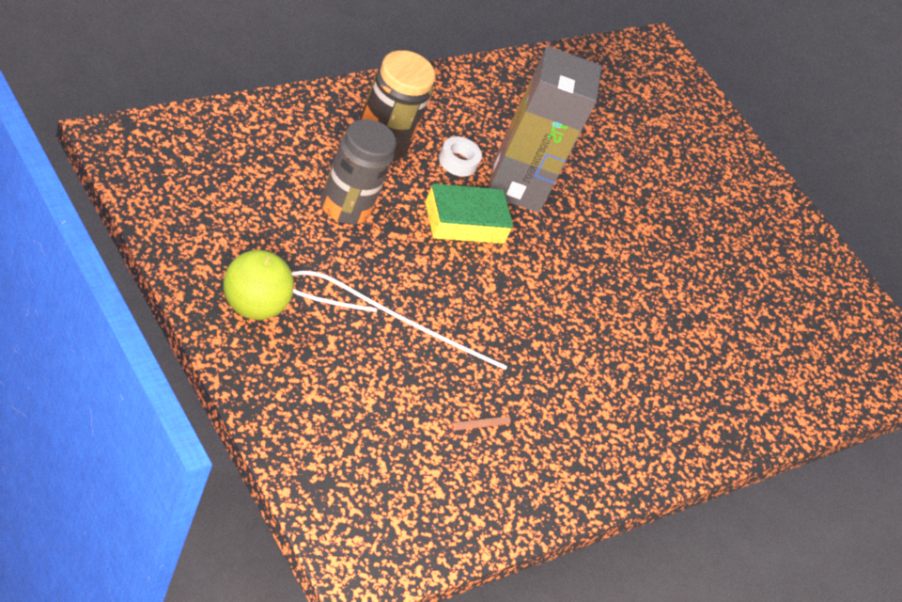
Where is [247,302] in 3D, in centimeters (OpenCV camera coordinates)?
(-22.2, 0.2, 181.1)

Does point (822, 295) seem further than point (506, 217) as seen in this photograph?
Yes

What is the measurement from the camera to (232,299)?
1820mm

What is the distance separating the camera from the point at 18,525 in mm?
1566

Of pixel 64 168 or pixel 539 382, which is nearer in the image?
pixel 539 382

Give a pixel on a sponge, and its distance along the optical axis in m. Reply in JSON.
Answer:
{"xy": [468, 213], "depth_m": 2.025}

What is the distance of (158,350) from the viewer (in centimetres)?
257.4

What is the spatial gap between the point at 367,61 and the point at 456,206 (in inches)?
47.54

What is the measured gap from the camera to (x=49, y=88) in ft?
9.396

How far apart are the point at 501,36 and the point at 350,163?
1494 mm

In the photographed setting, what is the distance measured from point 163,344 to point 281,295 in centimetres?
81.2

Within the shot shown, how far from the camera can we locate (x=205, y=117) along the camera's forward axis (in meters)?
2.041

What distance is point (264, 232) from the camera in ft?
6.388

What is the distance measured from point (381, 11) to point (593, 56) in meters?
1.005

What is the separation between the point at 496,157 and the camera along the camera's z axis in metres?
2.134

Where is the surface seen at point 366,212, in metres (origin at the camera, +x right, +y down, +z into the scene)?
(-0.100, -0.106, 1.987)

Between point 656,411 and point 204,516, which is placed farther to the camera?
point 204,516

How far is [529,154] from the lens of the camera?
204.9 centimetres
